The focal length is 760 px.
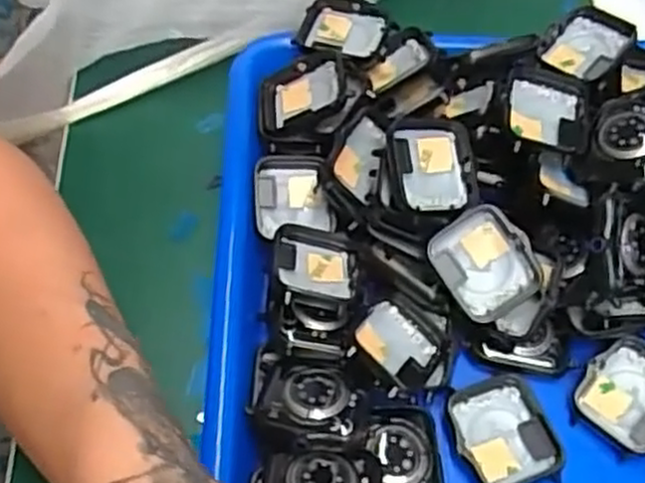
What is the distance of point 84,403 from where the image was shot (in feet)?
0.74

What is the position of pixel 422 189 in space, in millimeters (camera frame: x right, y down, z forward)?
(43, -22, 325)

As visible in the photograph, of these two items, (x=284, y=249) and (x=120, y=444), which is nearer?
(x=120, y=444)

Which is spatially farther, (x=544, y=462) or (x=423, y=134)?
(x=423, y=134)

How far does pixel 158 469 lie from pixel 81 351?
5.4 centimetres

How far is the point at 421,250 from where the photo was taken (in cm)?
32.7

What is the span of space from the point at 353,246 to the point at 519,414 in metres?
0.10

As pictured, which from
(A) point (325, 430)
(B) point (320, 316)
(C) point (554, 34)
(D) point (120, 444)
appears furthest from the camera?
(C) point (554, 34)

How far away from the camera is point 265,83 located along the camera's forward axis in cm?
37.3

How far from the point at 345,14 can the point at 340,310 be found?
170mm

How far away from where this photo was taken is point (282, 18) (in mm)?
385

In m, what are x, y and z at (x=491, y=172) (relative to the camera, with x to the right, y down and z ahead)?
(0.077, -0.032, 0.348)

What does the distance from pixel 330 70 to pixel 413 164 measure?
0.07 meters

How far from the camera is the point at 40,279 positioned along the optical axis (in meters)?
0.26

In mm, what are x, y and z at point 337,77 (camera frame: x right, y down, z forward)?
(7, -78, 360)

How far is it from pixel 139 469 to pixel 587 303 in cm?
19.2

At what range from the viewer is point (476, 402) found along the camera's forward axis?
1.020ft

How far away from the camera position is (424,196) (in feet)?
1.06

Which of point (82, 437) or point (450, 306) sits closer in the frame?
point (82, 437)

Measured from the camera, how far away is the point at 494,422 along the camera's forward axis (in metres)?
0.31

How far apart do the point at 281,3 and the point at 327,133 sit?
0.252 feet

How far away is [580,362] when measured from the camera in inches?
12.62

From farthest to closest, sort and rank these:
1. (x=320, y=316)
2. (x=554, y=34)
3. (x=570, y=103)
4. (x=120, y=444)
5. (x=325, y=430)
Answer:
(x=554, y=34) > (x=570, y=103) > (x=320, y=316) > (x=325, y=430) > (x=120, y=444)
